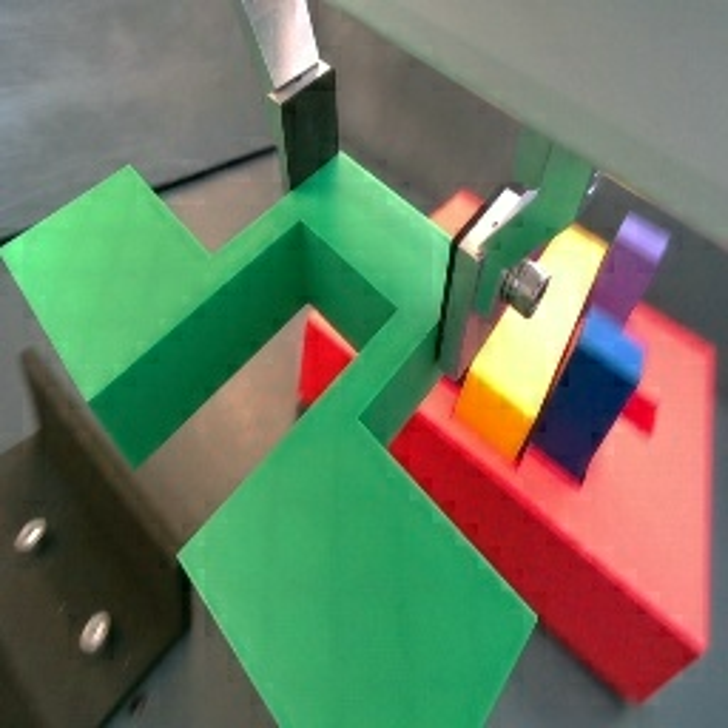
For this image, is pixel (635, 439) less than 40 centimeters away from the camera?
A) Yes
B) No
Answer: A
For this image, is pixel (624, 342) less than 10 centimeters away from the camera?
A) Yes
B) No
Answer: B
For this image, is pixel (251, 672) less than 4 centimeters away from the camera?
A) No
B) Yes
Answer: A
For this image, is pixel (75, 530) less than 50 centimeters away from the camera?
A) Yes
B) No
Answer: A
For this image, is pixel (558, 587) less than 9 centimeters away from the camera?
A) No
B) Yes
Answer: A
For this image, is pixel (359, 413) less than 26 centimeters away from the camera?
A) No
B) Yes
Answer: B
